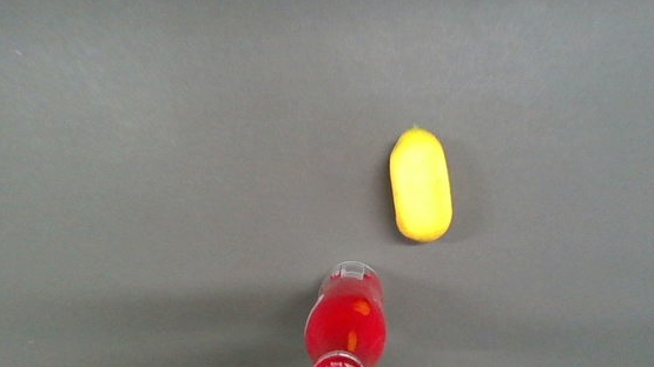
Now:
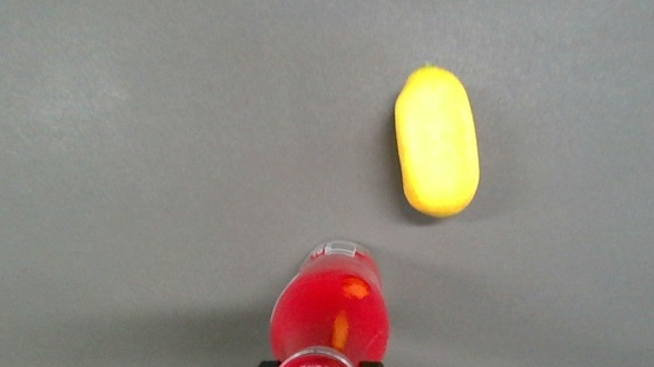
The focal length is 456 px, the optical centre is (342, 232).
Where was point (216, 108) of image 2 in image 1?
[251, 153]
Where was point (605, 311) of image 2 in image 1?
[549, 311]
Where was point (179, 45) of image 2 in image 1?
[223, 104]
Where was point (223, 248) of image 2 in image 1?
[256, 260]
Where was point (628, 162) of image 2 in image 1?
[570, 198]
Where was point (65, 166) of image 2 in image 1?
[134, 196]
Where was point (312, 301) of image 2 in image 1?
[331, 313]
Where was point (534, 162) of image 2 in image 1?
[497, 198]
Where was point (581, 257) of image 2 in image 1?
[532, 270]
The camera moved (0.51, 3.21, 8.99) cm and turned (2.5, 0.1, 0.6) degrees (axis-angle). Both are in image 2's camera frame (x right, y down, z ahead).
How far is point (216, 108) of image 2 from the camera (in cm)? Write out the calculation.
In image 1: (251, 153)
Lens distortion: small
Without the rotation = (251, 153) rotated by (-2.5, -0.1, -0.6) degrees = (250, 174)
Shift in y = 174 - 108 = 66 px
Pixels from centre = 174 - 232 = -58 px
Depth = (focal length * move down - pixels from centre * move ahead) / shift = (456 * 3.21 - (-58) * 8.99) / 66 = (1463.76 - (-521.42)) / 66 = 1985.18 / 66 = 30.1 cm
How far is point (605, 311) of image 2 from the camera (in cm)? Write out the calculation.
In image 1: (549, 311)
Lens distortion: small
Without the rotation = (549, 311) rotated by (-2.5, -0.1, -0.6) degrees = (551, 329)
Shift in x = 551 - 605 = -54 px
Pixels from centre = 551 - 342 = 209 px
Depth = (focal length * move right - pixels from centre * move ahead) / shift = (456 * 0.51 - 209 * 8.99) / (-54) = (232.56 - 1878.91) / (-54) = -1646.35 / (-54) = 30.5 cm
